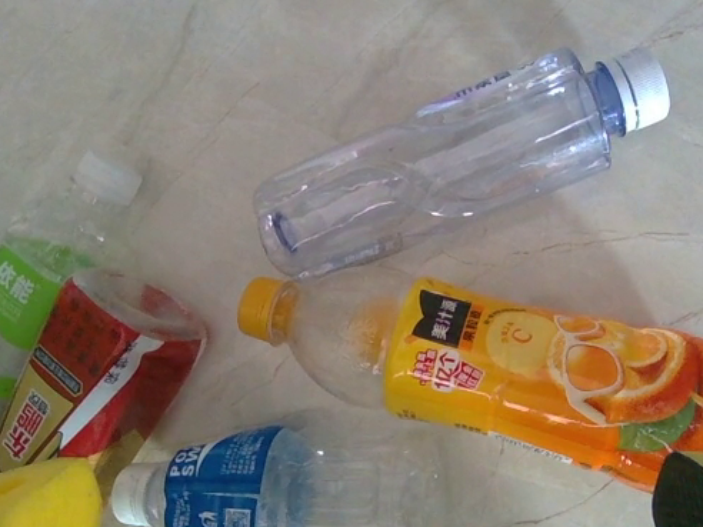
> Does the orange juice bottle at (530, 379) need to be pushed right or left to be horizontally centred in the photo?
Left
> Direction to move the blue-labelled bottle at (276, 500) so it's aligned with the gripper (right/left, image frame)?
Right
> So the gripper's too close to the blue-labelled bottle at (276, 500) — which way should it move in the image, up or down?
Up
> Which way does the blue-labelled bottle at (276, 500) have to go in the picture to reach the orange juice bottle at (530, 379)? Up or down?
Up
